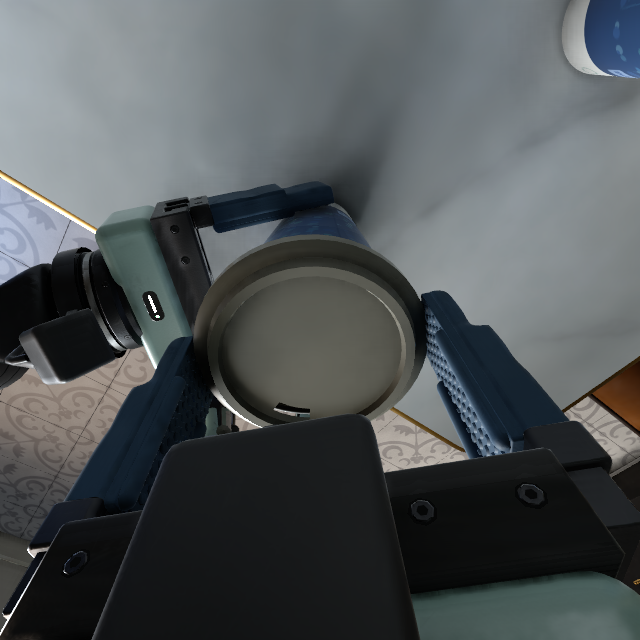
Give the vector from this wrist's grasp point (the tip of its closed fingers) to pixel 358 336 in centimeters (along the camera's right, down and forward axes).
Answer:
(1.8, -0.3, -1.4)

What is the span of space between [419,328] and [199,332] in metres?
0.08

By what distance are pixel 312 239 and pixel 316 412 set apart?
7.5 cm

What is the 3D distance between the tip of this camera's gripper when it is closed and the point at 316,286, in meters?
0.03

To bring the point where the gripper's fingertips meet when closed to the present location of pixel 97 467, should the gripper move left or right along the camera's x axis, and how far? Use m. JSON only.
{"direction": "left", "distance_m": 0.055}

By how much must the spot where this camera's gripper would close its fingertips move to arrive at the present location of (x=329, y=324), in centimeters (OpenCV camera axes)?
(0.7, -0.8, -1.7)

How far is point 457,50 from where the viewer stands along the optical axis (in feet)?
0.77

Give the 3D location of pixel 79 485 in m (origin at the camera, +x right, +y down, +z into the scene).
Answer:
(-0.060, 0.041, 0.094)

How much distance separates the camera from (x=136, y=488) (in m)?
0.09

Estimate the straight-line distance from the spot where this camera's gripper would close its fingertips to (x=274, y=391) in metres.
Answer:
0.03

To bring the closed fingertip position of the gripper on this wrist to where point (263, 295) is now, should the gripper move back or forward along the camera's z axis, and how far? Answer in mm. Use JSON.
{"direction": "back", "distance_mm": 24}

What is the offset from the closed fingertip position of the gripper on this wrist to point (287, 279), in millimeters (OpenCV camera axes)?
(-8, -23, -30)

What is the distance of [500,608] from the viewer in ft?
0.16

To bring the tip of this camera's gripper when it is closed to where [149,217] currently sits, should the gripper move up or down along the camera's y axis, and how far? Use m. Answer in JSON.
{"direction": "up", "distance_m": 0.066}

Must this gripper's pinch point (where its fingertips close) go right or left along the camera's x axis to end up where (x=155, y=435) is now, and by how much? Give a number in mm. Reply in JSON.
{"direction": "left", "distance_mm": 44}

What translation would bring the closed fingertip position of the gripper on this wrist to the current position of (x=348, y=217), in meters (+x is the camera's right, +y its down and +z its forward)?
(0.022, -0.077, 0.091)

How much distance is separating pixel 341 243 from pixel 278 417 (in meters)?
0.08

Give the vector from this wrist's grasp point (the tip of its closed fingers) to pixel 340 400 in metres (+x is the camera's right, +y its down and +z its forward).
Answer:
(0.012, 0.024, 0.001)

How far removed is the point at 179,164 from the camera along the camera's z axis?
0.27 m

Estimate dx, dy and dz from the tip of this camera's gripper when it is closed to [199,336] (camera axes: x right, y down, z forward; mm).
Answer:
(-42, -3, -15)
